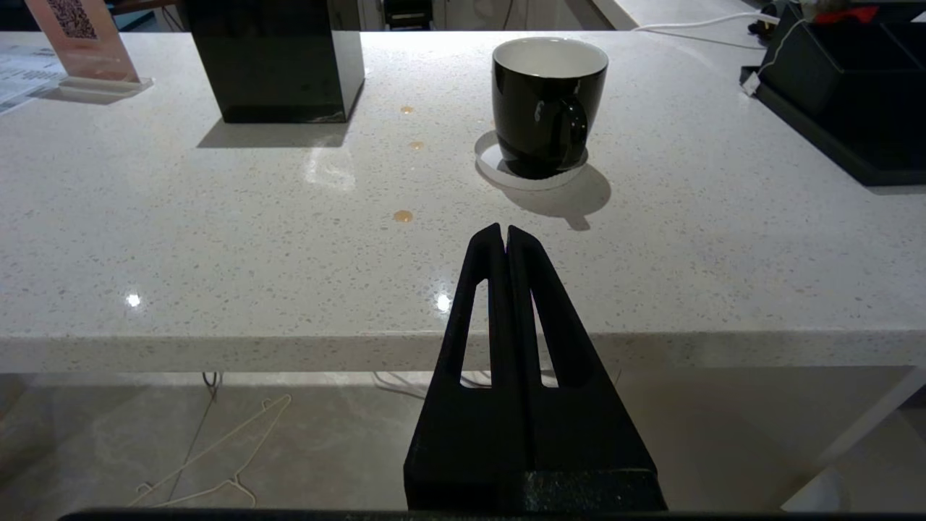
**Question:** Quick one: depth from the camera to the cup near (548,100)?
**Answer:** Estimated at 34.6 centimetres.

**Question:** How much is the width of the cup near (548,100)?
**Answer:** Somewhere near 8.4 centimetres.

